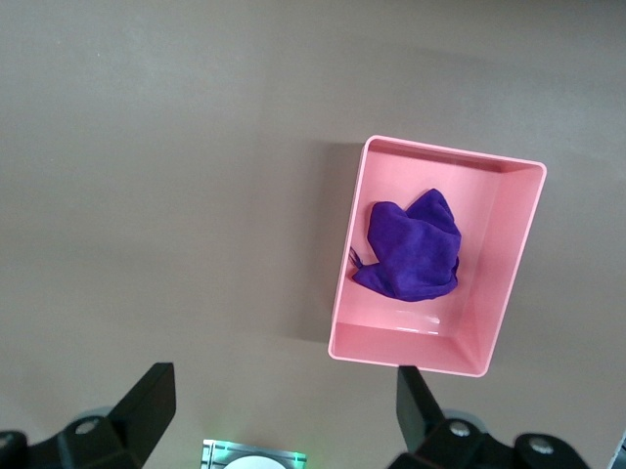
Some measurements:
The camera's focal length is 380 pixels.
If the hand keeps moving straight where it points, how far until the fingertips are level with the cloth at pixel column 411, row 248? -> 40.5 cm
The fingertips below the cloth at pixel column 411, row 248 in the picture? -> yes
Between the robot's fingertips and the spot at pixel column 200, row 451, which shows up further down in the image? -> the spot at pixel column 200, row 451
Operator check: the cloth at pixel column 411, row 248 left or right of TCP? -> right
